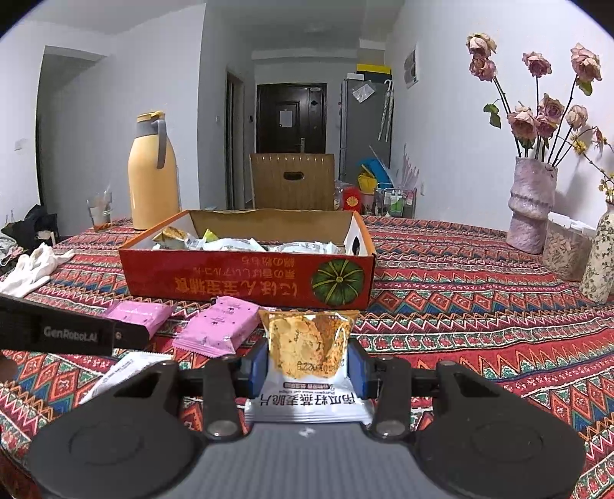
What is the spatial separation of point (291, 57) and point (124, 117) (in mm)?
2854

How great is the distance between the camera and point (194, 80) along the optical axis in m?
2.204

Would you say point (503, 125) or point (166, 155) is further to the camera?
point (503, 125)

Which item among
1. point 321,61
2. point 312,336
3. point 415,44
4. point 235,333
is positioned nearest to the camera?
point 312,336

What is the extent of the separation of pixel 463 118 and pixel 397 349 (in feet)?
4.599

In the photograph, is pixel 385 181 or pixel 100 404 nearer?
pixel 100 404

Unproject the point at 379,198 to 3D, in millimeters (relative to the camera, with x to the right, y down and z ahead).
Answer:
(548, -606, 2100)

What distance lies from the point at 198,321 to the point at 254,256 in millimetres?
92

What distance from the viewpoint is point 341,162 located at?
3.001m

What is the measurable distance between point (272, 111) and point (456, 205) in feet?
13.361

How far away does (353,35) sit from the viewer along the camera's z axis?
286.4cm

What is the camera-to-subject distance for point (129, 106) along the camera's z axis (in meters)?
2.267

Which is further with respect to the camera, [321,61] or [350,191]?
[321,61]

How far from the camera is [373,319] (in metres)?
0.314

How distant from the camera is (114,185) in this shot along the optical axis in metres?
2.668

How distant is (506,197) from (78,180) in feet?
13.681

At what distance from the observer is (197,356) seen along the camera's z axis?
0.249 m

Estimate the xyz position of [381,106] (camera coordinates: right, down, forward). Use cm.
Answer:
(79.2, -184.7, 263.2)

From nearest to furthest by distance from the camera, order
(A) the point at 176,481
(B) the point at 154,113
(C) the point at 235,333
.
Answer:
(A) the point at 176,481, (C) the point at 235,333, (B) the point at 154,113

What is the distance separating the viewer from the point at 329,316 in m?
0.151

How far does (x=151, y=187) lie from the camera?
2.017 ft

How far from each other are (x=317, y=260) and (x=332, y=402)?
206 millimetres

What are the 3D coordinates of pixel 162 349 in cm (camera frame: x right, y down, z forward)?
(-14.6, 7.3, 25.3)
